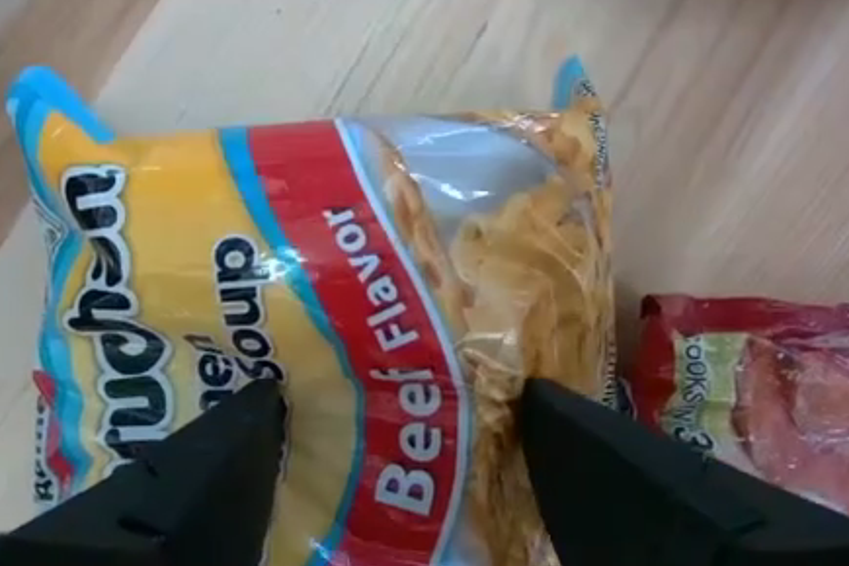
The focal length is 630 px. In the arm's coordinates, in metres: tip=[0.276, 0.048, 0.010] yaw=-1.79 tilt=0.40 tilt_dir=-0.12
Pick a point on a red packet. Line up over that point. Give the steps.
Red packet: at (801, 410)
Spot straight below the gripper: (395, 409)
Offset right in the image ≈ 0.073 m
Offset up in the image ≈ -0.001 m
Image right, in the arm's axes = (cos(yaw), sin(yaw)) = (cos(-1.79), sin(-1.79)) = (-0.217, -0.976)
Image up, in the arm's axes = (-sin(yaw), cos(yaw)) = (0.976, -0.217)
Move = offset right × image right + offset up × image up = 0.073 × (-0.217, -0.976) + (-0.001) × (0.976, -0.217) = (-0.017, -0.071) m
Target = tip + move = (0.276, 0.048) + (-0.017, -0.071) = (0.259, -0.023) m
Distance to move = √((-0.017)² + (-0.071)²) = 0.073 m
Lined up already (within 0.02 m)? 0.073 ≥ 0.02, so no
